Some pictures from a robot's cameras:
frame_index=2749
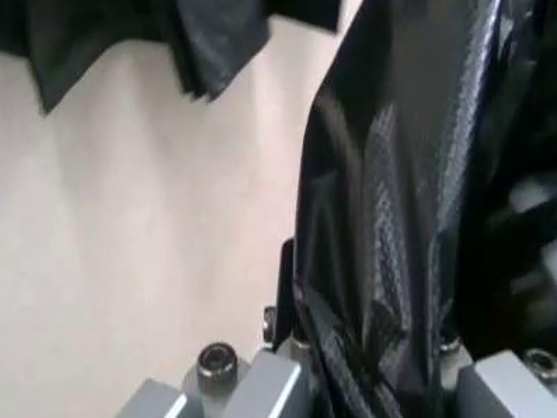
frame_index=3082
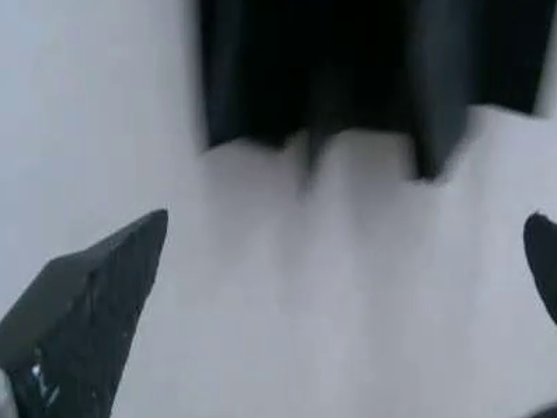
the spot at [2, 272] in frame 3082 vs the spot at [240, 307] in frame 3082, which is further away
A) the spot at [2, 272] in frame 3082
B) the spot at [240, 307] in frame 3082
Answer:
B
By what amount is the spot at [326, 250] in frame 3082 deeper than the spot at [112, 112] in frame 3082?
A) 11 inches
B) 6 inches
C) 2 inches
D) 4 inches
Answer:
D
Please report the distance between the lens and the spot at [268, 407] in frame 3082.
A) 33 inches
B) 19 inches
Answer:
B
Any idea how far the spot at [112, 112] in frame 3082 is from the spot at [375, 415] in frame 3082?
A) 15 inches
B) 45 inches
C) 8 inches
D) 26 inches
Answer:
A
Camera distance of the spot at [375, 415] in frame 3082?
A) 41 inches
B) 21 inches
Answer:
B
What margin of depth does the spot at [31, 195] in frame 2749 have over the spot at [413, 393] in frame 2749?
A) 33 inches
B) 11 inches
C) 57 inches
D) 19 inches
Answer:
B
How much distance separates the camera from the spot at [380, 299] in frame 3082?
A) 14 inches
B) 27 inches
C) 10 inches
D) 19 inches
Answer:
D
